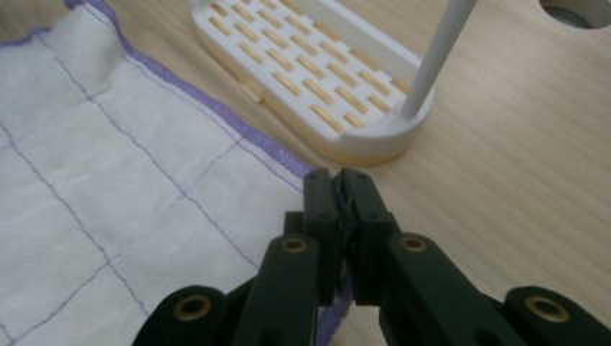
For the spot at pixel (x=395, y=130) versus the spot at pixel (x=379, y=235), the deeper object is the spot at pixel (x=395, y=130).
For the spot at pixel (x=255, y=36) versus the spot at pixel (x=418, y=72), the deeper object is the spot at pixel (x=255, y=36).
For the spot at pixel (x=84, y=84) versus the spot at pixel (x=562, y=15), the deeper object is the spot at pixel (x=562, y=15).
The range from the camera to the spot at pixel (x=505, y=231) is 14.5cm.
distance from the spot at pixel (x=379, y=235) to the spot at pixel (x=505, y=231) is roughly 10.3cm
